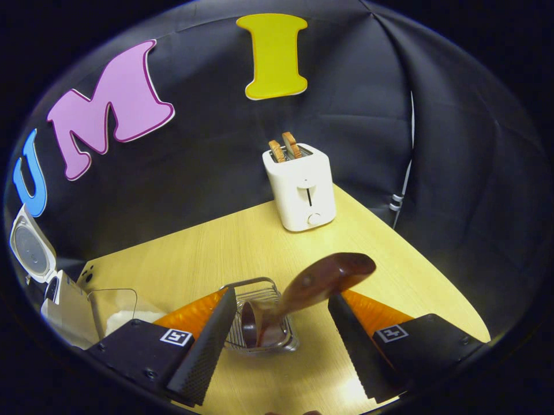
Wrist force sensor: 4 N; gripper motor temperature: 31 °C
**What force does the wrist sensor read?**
The wrist force sensor reads 4 N.

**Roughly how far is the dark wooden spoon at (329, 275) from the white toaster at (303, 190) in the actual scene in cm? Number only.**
24.7

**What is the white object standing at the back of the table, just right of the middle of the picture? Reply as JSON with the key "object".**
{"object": "toaster"}

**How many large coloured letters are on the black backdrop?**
three letters

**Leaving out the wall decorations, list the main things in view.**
toaster, bread slices, brown spoon, wire basket, table, gripper

